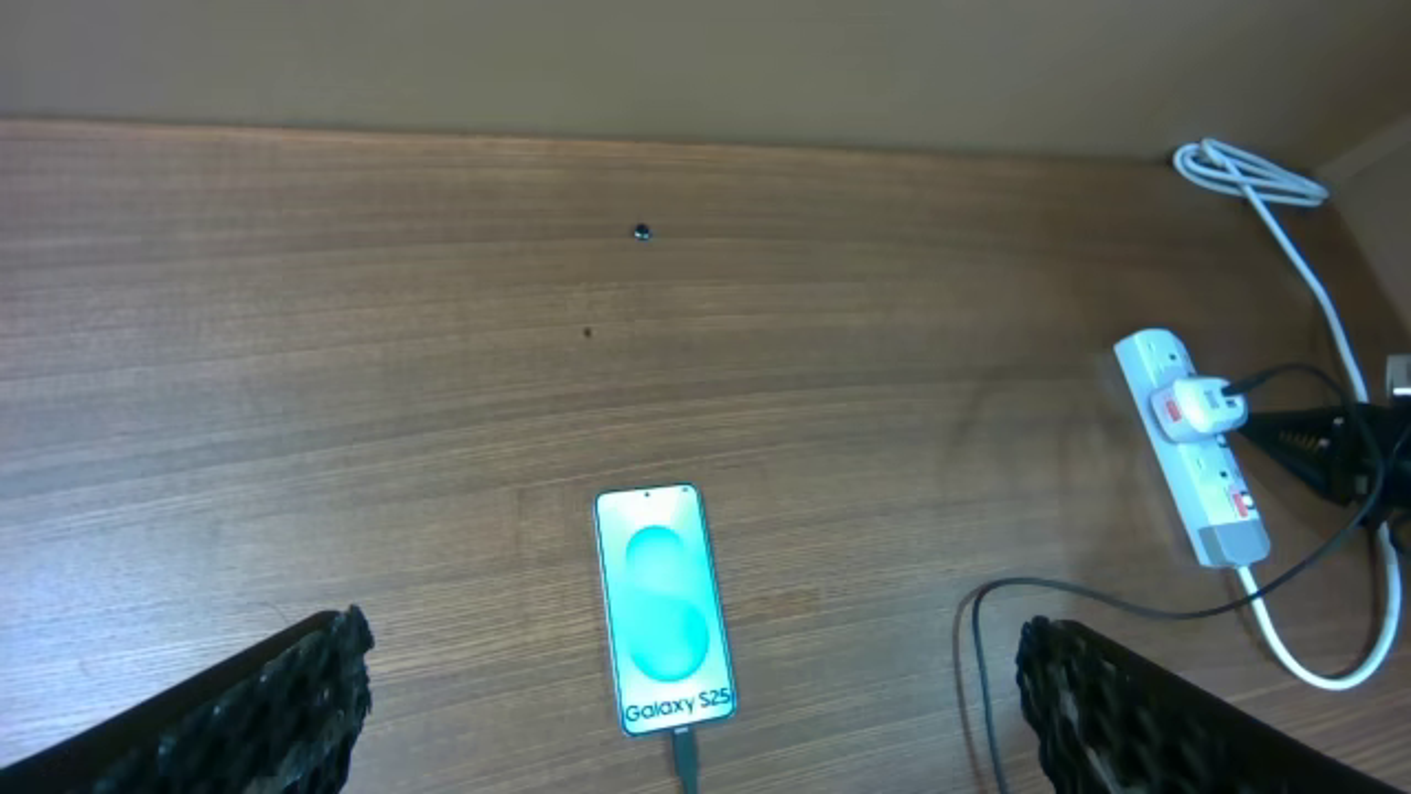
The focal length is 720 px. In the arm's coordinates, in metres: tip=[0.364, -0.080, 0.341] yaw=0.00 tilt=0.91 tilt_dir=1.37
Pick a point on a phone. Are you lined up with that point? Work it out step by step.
Phone: at (669, 647)
Spot straight below the gripper: (547, 707)
Offset right in the picture ≈ 0.069 m
Offset up in the picture ≈ 0.035 m
Picture right, in the arm's axes = (cos(yaw), sin(yaw)) = (cos(0.00), sin(0.00)) = (1.000, 0.000)
Picture up, in the arm's axes = (-sin(yaw), cos(yaw)) = (0.000, 1.000)
Move = offset right * picture right + offset up * picture up = 0.069 * (1.000, 0.000) + 0.035 * (0.000, 1.000) = (0.069, 0.035) m
Goal = tip + move = (0.364, -0.080) + (0.069, 0.035) = (0.433, -0.045) m
Length of the move = sqrt(0.069^2 + 0.035^2) = 0.077 m
Lined up (within 0.02 m)? 0.077 >= 0.02, so no
